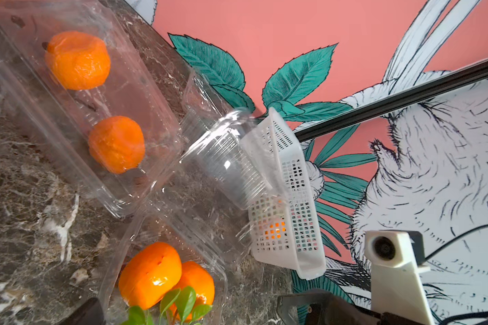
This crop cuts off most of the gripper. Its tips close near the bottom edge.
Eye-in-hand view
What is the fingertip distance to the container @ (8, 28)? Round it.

It measures 29 cm.

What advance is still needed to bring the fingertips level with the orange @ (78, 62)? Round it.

Close to 17 cm.

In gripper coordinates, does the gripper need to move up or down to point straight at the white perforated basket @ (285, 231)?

Shift down.

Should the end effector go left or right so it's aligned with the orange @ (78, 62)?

Hmm, left.

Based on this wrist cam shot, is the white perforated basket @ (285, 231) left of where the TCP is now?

No

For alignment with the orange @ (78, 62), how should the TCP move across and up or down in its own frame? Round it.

It's 12 cm to the left and 8 cm up in the gripper's frame.

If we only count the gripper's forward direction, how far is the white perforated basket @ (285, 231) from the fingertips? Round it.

Roughly 29 cm ahead of the tips.

